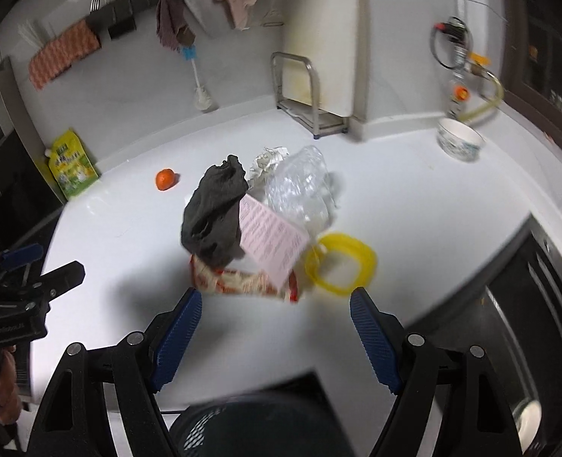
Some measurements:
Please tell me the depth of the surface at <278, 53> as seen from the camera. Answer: Approx. 41.6cm.
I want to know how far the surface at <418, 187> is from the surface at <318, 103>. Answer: Approx. 23.3cm.
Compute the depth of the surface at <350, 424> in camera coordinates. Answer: Approx. 14.9cm.
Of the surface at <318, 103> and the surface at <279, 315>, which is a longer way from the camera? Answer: The surface at <318, 103>.
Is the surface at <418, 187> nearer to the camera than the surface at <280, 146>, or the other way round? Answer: The surface at <418, 187>.
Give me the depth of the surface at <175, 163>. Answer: Approx. 45.0cm.
